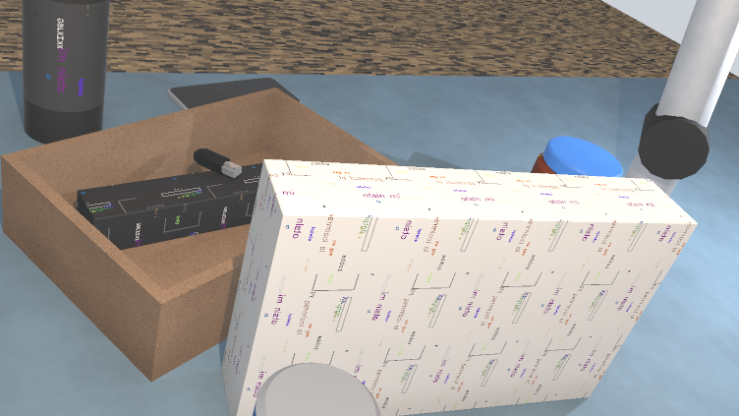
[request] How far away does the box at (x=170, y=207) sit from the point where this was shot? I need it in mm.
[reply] 594
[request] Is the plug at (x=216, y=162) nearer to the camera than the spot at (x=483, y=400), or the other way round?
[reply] spot at (x=483, y=400)
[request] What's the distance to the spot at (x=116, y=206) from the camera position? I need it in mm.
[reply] 575
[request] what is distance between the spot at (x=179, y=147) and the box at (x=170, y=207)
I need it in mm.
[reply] 99
